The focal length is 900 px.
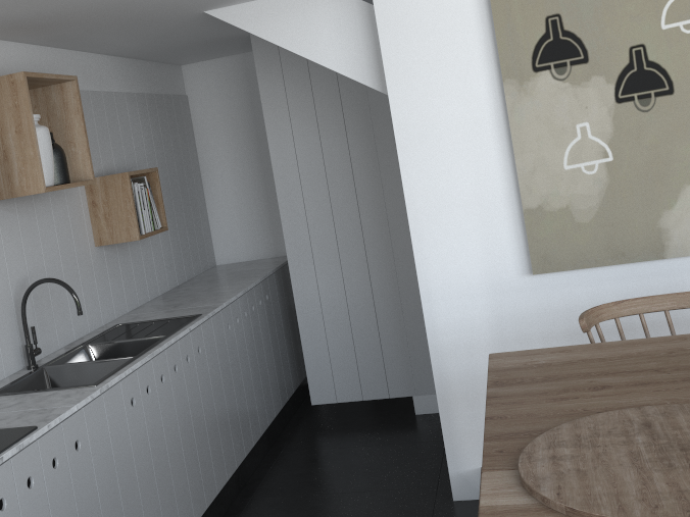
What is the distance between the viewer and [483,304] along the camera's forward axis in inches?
152

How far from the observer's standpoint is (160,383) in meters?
3.64

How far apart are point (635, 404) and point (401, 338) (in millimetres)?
3016

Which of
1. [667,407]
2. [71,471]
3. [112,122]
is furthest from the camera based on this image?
[112,122]

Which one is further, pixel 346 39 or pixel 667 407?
pixel 346 39

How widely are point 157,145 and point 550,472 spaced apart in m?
4.07

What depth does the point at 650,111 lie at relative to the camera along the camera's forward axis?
3.57 metres

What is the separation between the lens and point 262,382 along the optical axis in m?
5.01

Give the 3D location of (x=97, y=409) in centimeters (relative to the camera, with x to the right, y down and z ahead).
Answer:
(-85, 52, 309)

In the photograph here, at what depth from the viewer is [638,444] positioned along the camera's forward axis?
1897 mm

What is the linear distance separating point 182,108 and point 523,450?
4420 millimetres

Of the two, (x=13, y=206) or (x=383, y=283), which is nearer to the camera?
(x=13, y=206)

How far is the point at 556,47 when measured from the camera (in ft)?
11.8

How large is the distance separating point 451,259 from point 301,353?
229 cm

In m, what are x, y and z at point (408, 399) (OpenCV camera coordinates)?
(0.38, 0.84, 5.55)

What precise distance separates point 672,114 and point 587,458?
209cm

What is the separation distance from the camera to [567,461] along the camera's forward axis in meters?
1.86

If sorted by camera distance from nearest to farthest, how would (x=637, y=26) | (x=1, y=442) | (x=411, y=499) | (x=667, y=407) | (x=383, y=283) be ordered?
1. (x=667, y=407)
2. (x=1, y=442)
3. (x=637, y=26)
4. (x=411, y=499)
5. (x=383, y=283)

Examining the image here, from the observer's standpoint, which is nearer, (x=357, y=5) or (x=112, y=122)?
(x=357, y=5)

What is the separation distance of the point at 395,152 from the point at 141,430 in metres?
2.28

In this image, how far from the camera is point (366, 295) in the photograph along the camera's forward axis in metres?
5.18

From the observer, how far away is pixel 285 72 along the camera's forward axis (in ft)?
16.6

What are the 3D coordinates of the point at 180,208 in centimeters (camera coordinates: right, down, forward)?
(-105, -32, 567)
